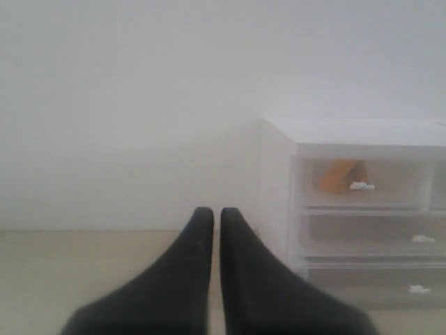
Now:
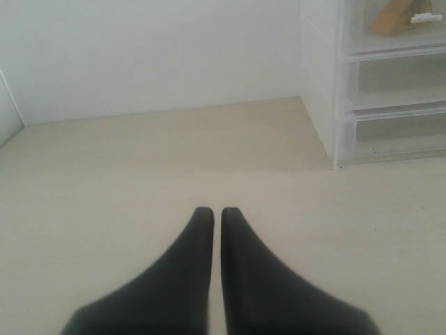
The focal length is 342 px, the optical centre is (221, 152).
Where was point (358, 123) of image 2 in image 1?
[309, 270]
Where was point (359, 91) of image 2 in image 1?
[310, 239]
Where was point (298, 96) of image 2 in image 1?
[256, 231]
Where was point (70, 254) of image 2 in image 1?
out of view
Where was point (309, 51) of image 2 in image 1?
[267, 195]
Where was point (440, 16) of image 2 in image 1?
[373, 186]
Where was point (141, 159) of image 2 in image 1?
[92, 286]
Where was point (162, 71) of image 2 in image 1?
[130, 195]
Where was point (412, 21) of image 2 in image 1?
[351, 187]
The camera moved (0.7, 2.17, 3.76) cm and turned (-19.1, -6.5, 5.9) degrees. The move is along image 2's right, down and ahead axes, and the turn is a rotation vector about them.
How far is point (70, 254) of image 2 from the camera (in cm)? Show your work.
Match in image 1: out of view, so can't triangulate
Estimated depth ≈ 38.4 cm
